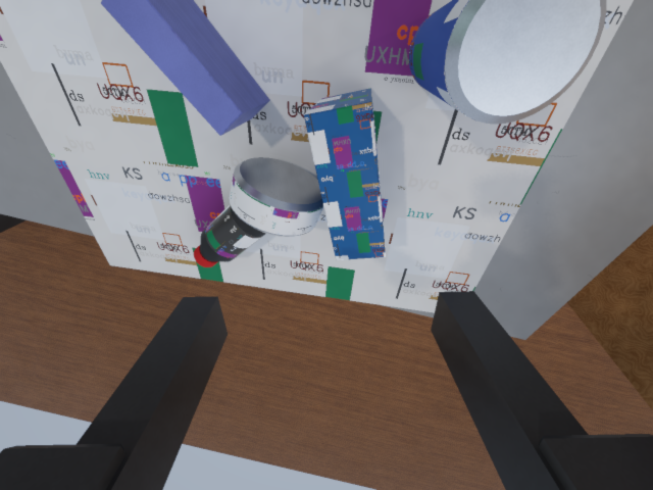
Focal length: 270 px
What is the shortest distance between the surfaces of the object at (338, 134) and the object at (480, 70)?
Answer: 0.03 meters
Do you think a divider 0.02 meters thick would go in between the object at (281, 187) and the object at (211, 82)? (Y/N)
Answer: Y
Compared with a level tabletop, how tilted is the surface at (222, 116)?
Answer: 0 deg
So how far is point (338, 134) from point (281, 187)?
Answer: 0.07 meters
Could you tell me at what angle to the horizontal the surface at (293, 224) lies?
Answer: 33 deg
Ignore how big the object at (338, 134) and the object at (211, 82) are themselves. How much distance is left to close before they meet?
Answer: 0.05 meters
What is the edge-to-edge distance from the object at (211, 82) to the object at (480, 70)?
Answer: 0.12 meters
